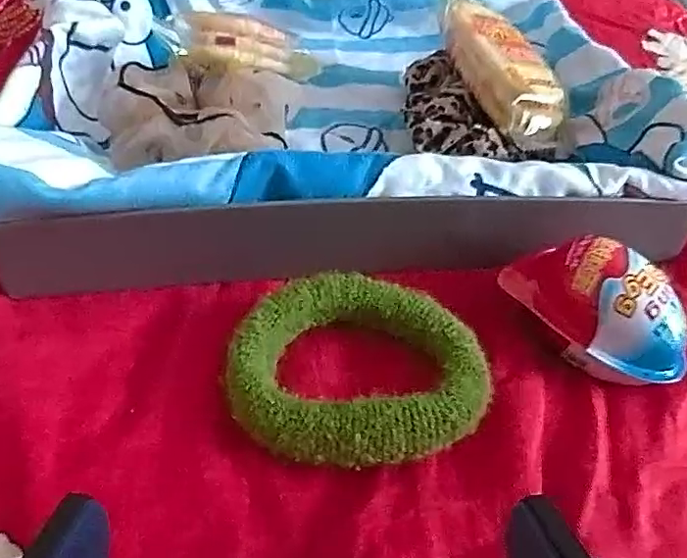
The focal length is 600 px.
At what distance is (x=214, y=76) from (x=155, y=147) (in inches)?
2.42

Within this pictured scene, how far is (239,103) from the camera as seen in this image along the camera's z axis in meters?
0.242

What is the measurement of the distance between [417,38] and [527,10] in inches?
3.05

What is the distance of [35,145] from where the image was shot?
19.2cm

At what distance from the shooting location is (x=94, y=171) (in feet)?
0.650

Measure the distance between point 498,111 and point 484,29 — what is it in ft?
0.156

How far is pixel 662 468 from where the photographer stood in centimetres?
18.1

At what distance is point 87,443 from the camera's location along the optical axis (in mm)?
176

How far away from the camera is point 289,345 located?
0.679 ft

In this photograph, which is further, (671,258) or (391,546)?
(671,258)

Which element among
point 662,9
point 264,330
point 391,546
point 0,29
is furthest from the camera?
point 662,9

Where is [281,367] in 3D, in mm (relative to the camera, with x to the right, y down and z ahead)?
(-21, 30, 201)

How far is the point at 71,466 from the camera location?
17.0 centimetres

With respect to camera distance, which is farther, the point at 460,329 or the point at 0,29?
the point at 0,29

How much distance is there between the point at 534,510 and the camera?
0.104m

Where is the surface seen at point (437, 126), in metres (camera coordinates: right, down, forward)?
(0.042, -0.069, 0.264)

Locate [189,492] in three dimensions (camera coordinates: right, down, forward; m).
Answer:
(-0.046, 0.064, 0.170)

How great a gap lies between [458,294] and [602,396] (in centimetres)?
6.7

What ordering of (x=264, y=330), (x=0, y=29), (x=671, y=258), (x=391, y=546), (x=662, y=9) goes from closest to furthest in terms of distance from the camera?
(x=391, y=546) → (x=264, y=330) → (x=671, y=258) → (x=0, y=29) → (x=662, y=9)

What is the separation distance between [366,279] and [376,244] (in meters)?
0.020

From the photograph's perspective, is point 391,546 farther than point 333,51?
No

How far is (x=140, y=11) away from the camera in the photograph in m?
0.330

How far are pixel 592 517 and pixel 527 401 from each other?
46mm
